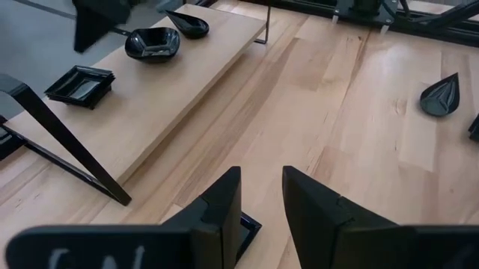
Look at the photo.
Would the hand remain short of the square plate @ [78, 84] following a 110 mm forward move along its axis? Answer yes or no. yes
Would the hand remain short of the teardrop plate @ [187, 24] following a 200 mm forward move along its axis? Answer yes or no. yes
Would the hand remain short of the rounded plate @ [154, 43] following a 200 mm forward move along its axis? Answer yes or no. yes
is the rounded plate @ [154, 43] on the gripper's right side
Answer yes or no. no
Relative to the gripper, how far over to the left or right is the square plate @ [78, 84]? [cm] It's 23.9 cm left.
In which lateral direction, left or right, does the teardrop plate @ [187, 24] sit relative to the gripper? Left for the teardrop plate @ [187, 24].
